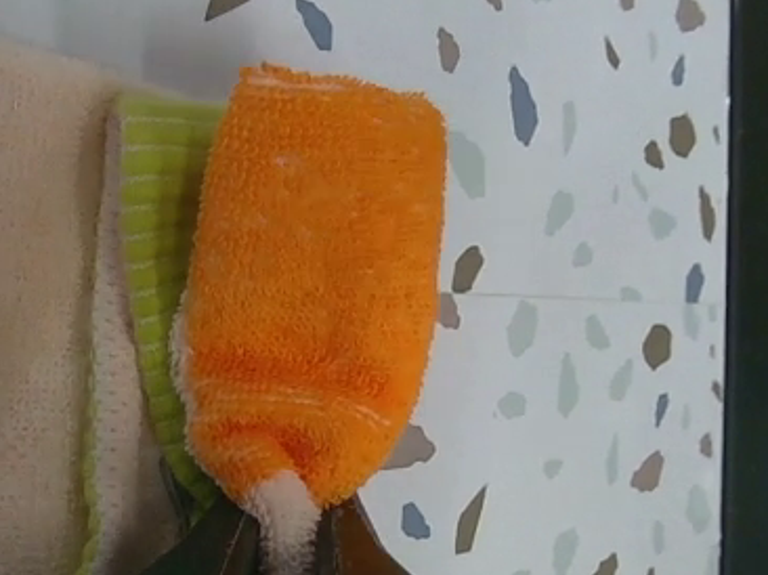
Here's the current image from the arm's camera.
- I need to know whether the towel located at (307, 320) is less than 8.9 centimetres from the hand's fingertips. Return a boolean.
= true
